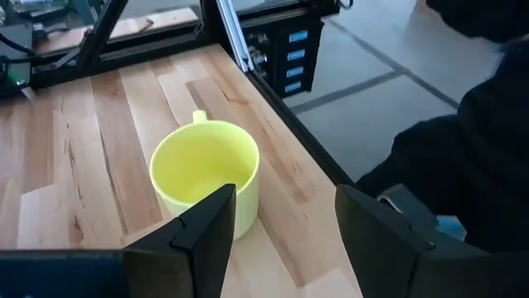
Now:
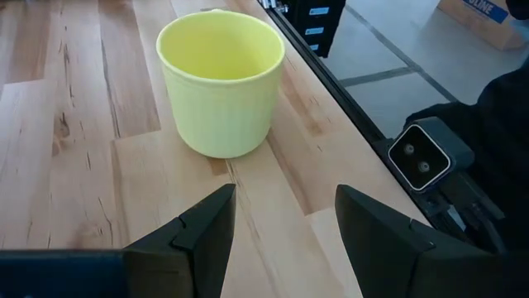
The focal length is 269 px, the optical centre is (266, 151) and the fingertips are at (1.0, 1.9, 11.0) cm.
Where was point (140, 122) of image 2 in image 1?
[143, 214]
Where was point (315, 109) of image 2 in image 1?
[299, 176]
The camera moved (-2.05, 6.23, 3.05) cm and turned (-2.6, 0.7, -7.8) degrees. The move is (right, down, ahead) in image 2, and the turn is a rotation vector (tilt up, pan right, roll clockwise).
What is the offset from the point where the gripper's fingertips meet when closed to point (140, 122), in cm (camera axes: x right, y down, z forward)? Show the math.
In image 1: (143, 214)
Lens distortion: small
With the camera's turn undone = (143, 214) rotated by (2.6, -0.7, 7.8) degrees = (133, 184)
Shift in y = 184 − 122 = 62 px
Pixels from centre = 184 − 151 = 33 px
Depth = (focal length × move down − pixels from centre × move ahead) / shift = (269 × 6.23 − 33 × 3.05) / 62 = (1675.87 − 100.65) / 62 = 1575.22 / 62 = 25.4 cm
Right of the camera ≈ -12.1 cm
Down from the camera ≈ -2.8 cm
From the fingertips = (right, down, depth) − fingertips = (-12.1, -2.8, 25.4) − (1.0, 1.9, 11.0) = (-13.1, -4.7, 14.4) cm
Would the fingertips close on that exact spot? no
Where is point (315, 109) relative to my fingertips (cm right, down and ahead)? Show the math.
In image 1: (299, 176)
Lens distortion: small
With the camera's turn undone = (299, 176) rotated by (2.6, -0.7, 7.8) degrees = (293, 168)
Shift in y = 168 − 109 = 59 px
Pixels from centre = 168 − 151 = 17 px
Depth = (focal length × move down − pixels from centre × move ahead) / shift = (269 × 6.23 − 17 × 3.05) / 59 = (1675.87 − 51.85) / 59 = 1624.02 / 59 = 27.5 cm
Right of the camera = (x − centre x) × depth / focal length = (315 − 266) × 27.5 / 269 = 5.0 cm
Down from the camera = (y − centre y) × depth / focal length = (109 − 151) × 27.5 / 269 = -4.3 cm
From the fingertips = (right, down, depth) − fingertips = (5.0, -4.3, 27.5) − (1.0, 1.9, 11.0) = (4.0, -6.2, 16.5) cm
Would the fingertips close on that exact spot? no
